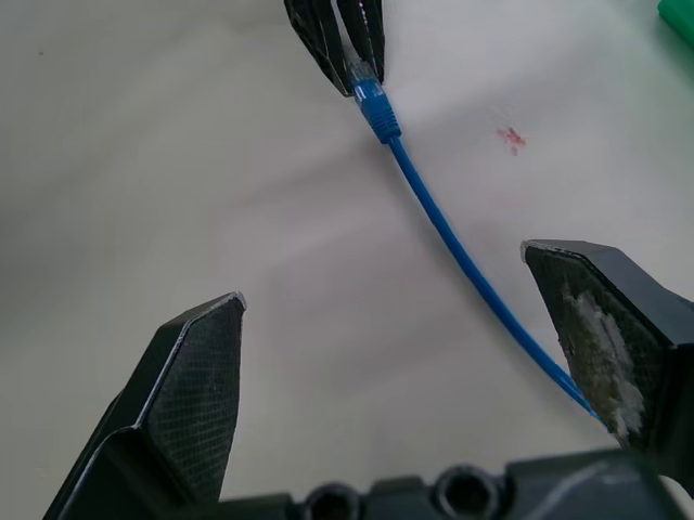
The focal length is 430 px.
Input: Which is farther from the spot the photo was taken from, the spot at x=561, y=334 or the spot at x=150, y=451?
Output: spot at x=561, y=334
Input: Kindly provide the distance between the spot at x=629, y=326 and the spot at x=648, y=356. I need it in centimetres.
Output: 0.5
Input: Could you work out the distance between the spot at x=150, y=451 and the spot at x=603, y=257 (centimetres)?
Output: 8.1
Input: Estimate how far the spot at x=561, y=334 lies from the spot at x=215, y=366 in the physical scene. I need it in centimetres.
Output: 7.1
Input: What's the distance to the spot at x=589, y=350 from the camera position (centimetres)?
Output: 7.8
